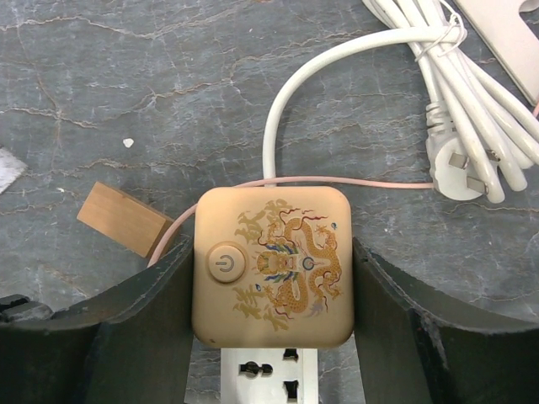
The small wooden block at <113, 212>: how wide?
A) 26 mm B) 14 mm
A)
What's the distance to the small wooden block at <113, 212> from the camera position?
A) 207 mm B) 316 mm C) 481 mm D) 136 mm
A)
